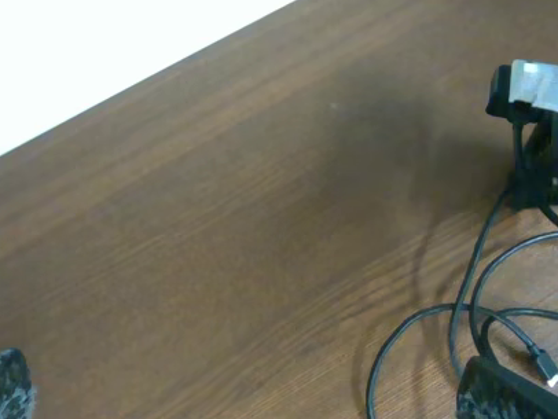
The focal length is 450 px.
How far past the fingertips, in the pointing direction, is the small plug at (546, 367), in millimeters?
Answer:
about 197 mm
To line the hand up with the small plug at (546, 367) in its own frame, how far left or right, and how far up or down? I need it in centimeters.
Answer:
right: 23.7 cm / down: 19.2 cm
